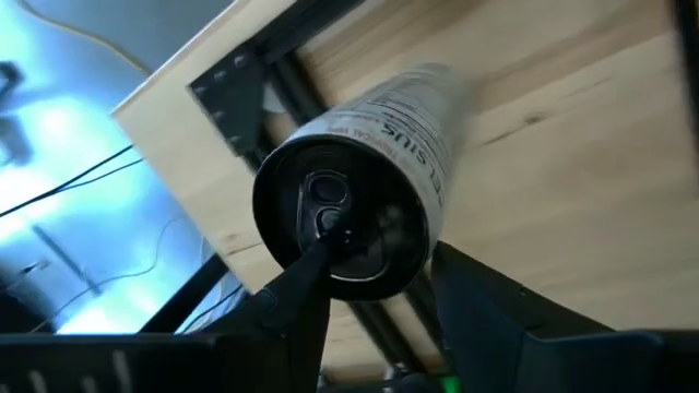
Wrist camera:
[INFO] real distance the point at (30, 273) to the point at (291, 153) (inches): 113.9
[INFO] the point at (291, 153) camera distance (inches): 3.9
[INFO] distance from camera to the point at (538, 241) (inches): 10.0
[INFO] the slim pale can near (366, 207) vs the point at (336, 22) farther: point at (336, 22)
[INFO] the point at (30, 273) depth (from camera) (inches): 85.1
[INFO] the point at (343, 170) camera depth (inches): 3.9
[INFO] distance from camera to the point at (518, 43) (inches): 7.8
